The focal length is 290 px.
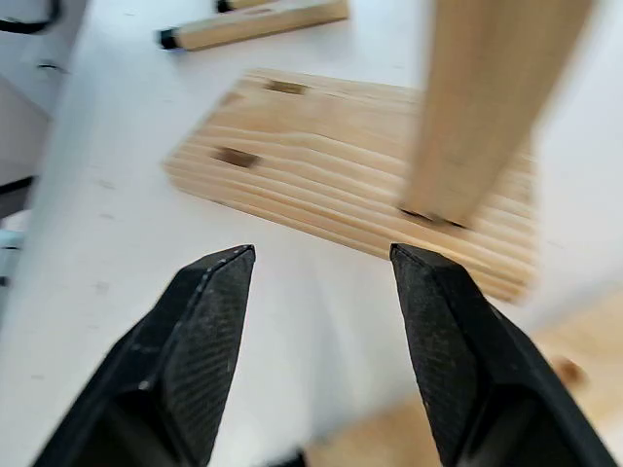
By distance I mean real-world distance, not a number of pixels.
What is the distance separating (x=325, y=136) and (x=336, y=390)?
164mm

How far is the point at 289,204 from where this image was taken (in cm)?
18.9

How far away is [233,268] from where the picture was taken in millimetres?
82

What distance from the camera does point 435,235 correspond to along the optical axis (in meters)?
0.166

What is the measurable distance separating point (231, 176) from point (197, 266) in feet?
0.486

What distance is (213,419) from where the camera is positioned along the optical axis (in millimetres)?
70

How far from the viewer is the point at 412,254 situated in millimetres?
85

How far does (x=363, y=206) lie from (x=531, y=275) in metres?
0.095

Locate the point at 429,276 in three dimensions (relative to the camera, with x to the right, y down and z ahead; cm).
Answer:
(2.6, 0.9, 7.0)

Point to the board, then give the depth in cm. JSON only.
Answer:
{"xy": [341, 199], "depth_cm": 18.3}

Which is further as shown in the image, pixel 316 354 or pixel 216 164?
pixel 216 164

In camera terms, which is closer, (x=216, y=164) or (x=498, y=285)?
(x=498, y=285)

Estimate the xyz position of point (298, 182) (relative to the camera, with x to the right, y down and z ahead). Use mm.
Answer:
(-14, -39, 196)

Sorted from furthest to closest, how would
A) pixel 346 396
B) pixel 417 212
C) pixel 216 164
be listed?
pixel 216 164 > pixel 417 212 > pixel 346 396

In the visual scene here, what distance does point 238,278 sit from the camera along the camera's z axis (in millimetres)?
86

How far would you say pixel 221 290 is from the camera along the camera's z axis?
0.243 feet

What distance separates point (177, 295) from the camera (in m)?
0.064
